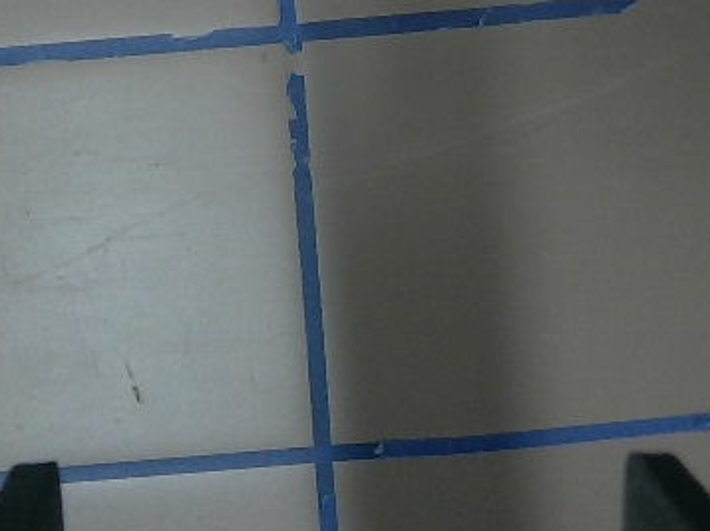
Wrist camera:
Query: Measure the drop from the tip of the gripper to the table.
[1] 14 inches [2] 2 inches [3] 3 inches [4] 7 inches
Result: 1
